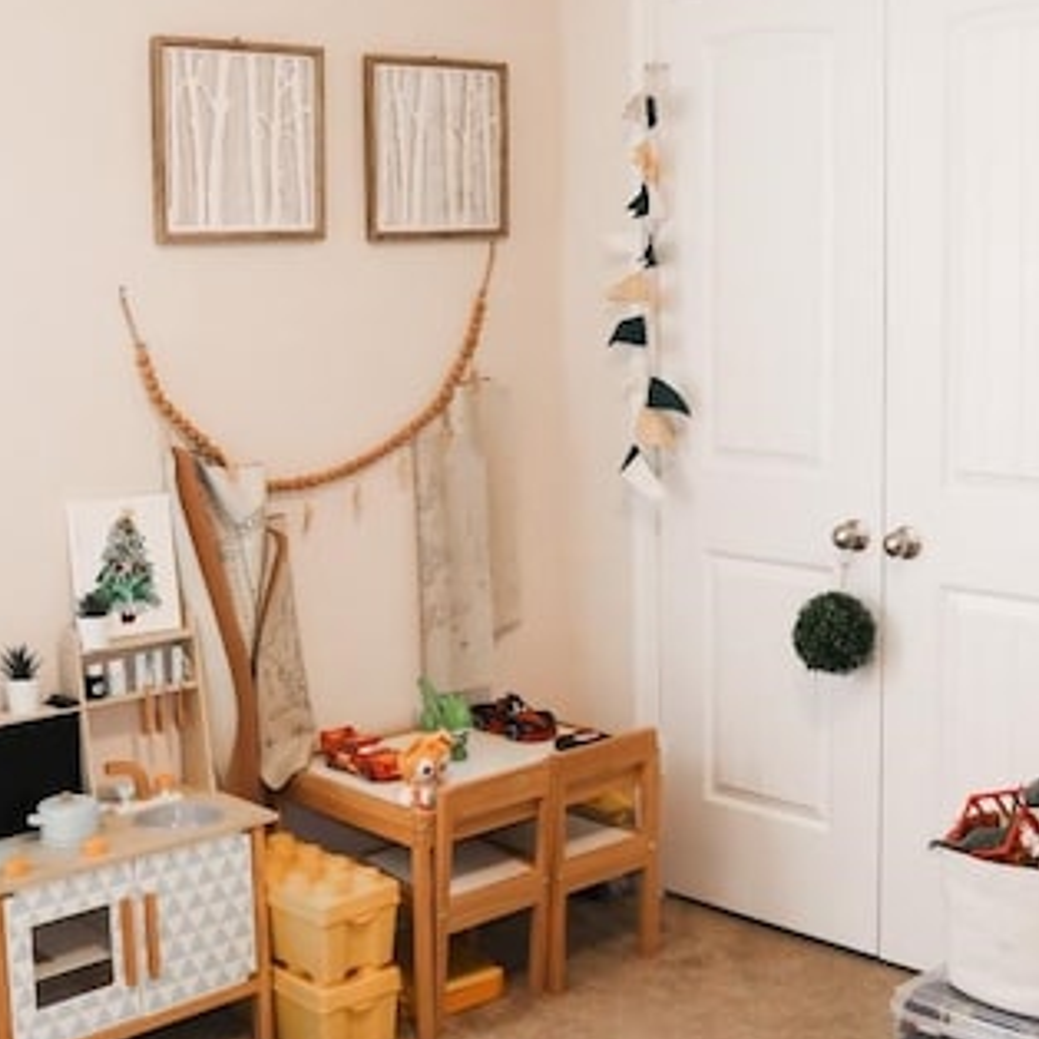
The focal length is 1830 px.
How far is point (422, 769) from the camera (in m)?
3.48
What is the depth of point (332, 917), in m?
3.29
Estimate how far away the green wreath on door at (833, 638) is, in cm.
363.1
